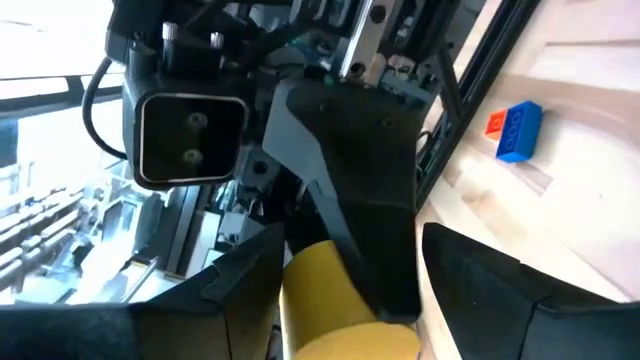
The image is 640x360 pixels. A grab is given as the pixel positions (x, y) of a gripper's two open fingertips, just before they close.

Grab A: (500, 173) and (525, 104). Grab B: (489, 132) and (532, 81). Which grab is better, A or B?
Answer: A

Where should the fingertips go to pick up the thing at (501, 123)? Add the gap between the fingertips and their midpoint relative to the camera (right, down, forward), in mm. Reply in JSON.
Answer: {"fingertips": [[497, 161], [555, 109]], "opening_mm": 84, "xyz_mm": [229, -51, 366]}

